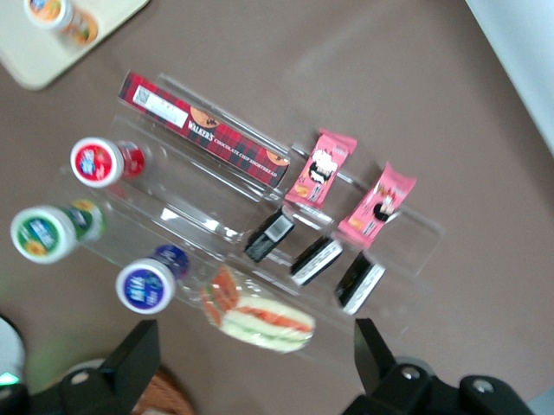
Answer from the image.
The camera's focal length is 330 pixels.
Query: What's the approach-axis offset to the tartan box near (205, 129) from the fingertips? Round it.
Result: About 30 cm.
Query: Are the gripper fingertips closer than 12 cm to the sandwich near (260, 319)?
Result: No.
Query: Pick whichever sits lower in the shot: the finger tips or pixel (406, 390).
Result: Pixel (406, 390).
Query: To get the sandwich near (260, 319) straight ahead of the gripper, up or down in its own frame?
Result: Down.
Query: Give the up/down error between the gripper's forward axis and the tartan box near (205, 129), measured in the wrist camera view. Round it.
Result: Up by 12 cm.
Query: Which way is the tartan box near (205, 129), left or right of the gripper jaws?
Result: Left.
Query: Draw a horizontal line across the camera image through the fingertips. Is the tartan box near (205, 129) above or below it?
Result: Above.
